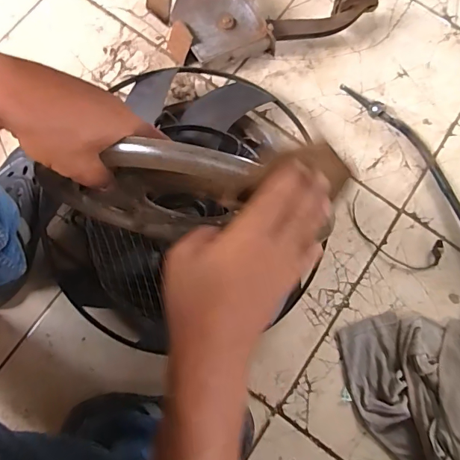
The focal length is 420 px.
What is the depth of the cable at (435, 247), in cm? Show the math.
Endpoints: (348, 206), (440, 261)
Actual size: about 19.7 cm
Size in pixels = sqrt((440 - 348)^2 + (261 - 206)^2) = 107 px
Depth = focal length * actual size / size in pixels = 420 * 19.7 / 107 = 77.3 cm
